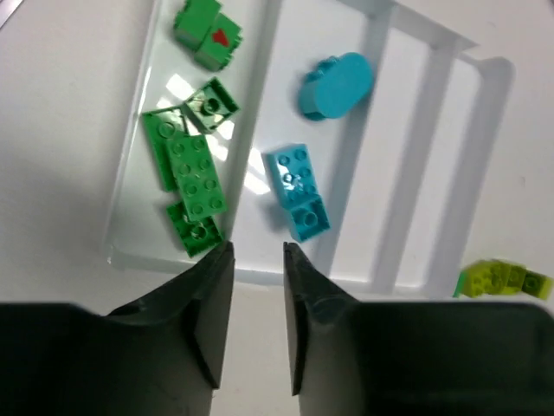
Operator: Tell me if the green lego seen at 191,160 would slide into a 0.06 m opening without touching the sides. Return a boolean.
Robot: true
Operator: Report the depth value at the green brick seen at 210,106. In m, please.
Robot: 0.271 m
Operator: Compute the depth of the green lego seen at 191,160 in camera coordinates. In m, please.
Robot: 0.261 m
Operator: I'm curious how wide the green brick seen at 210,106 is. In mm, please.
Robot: 36 mm
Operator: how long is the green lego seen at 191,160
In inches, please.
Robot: 2.5 in
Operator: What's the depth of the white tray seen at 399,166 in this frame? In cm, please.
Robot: 36.0 cm
